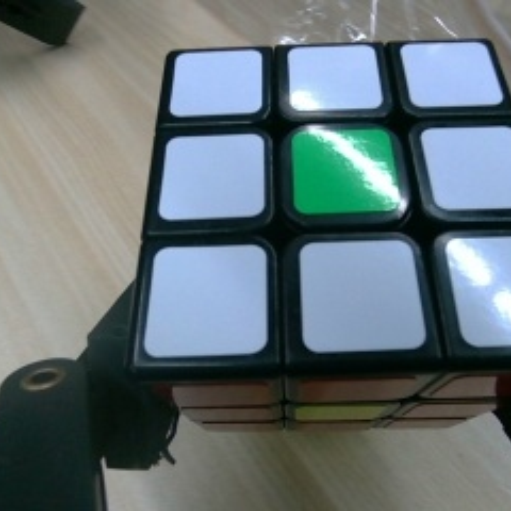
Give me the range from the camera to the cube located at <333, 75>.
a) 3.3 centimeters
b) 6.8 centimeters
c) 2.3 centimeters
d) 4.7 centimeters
b
